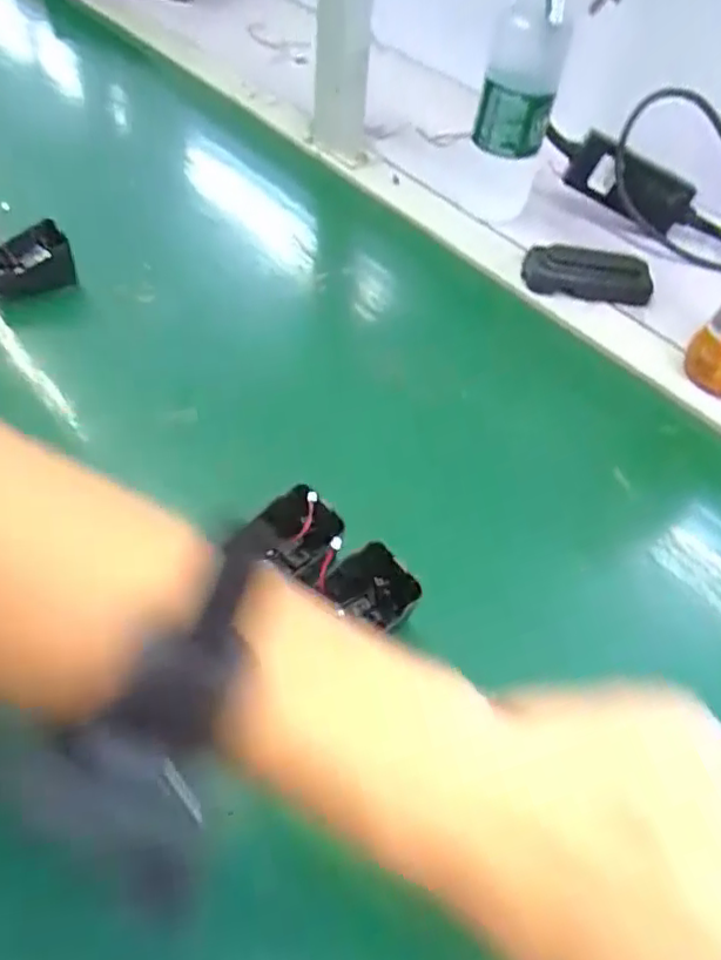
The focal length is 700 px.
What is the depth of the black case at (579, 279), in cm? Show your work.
Edge pixels: (521, 265), (653, 284)
Actual size ≈ 11.3 cm
Apparent size = sqrt((653 - 521)^2 + (284 - 265)^2) = 133 px
Distance = focal length * actual size / apparent size = 700 * 11.3 / 133 = 59.5 cm
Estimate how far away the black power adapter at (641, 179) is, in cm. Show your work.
Edge pixels: (573, 153), (687, 218)
Actual size ≈ 12.3 cm
Apparent size = sqrt((687 - 573)^2 + (218 - 153)^2) = 131 px
Distance = focal length * actual size / apparent size = 700 * 12.3 / 131 = 65.7 cm
